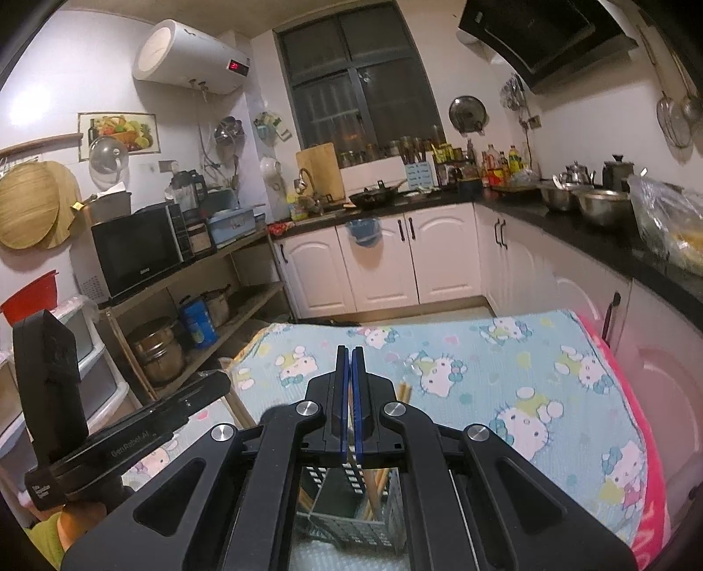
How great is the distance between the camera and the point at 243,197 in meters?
1.845

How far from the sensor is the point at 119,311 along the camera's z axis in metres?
0.642

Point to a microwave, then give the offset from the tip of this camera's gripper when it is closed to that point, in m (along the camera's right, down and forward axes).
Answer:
[141, 250], offset (-0.777, -0.182, 0.652)

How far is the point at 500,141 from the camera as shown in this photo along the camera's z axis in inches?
61.35

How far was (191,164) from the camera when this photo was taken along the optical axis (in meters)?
1.424

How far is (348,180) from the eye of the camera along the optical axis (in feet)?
6.487

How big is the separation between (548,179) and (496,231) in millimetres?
697

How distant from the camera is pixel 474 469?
2.10 inches

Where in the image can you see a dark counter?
[593,236]

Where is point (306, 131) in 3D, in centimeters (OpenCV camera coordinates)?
(-36.3, -135.0, 202.4)

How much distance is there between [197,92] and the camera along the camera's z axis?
1.340 m

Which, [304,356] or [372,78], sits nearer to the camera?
[304,356]

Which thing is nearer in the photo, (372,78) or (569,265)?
(569,265)

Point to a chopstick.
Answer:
[349, 406]

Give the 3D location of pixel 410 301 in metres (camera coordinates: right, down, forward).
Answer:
(0.386, 0.079, 1.681)

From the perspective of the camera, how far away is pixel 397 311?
5.644ft

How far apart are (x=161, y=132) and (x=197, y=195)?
663 millimetres

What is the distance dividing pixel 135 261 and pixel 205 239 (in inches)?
16.16

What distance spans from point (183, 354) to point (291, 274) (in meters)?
0.950

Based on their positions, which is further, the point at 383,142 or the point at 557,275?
the point at 383,142
